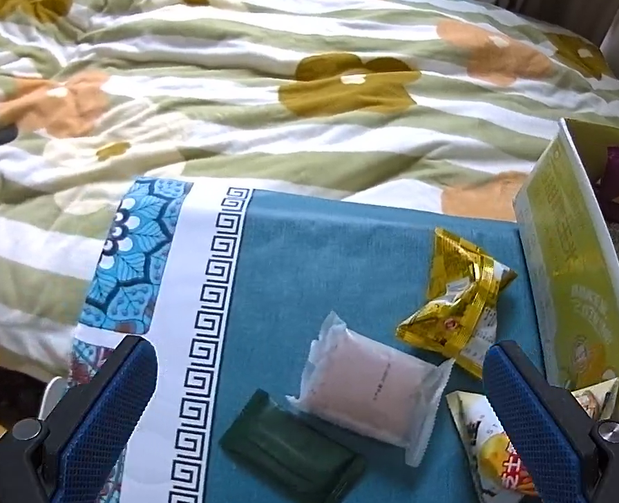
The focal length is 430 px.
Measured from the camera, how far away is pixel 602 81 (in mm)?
866

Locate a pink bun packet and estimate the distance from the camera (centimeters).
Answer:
(370, 390), 27.6 centimeters

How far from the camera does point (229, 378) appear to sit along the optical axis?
1.010ft

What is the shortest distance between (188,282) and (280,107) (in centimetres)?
46.5

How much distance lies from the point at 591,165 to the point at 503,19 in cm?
94.6

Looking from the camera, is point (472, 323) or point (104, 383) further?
point (472, 323)

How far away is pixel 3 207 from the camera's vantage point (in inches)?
23.23

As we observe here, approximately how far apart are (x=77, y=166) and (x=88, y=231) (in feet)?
0.448

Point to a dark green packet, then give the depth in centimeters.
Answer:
[291,452], 27.5 centimeters

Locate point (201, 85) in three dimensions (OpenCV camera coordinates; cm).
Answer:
(-20.9, -31.6, 75.5)

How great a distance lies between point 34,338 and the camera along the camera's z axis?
0.527 metres

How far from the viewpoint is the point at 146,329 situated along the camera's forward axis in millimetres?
322

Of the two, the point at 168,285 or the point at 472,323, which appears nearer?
the point at 472,323

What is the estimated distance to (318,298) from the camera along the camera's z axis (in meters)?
0.348

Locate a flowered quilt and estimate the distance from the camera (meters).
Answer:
[219, 78], 0.772 meters

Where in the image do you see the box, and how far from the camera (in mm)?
(563, 244), 295 mm

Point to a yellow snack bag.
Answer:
(460, 300)

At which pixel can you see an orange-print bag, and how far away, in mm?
[495, 458], 224 mm

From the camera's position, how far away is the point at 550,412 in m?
0.079

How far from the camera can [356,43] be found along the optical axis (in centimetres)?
81.7

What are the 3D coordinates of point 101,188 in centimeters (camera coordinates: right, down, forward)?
(-33.6, -9.7, 62.6)

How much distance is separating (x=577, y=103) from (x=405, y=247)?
766 mm
